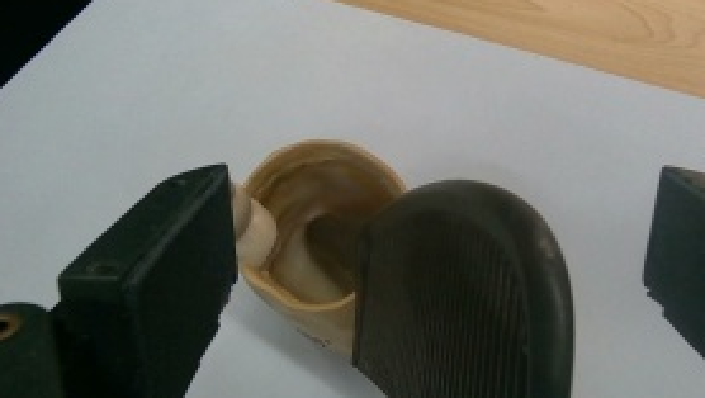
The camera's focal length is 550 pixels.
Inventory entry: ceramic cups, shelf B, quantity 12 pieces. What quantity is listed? The listed quantity is 12 pieces.
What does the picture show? A dark ribbed object rests with one end in a tan cup-like container on a white surface, with dark gripper jaws at either side.
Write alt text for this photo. A tan cup holding a dark ribbed item, seen from above between two gripper jaws.
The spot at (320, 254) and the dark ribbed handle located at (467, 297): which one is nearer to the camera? the dark ribbed handle located at (467, 297)
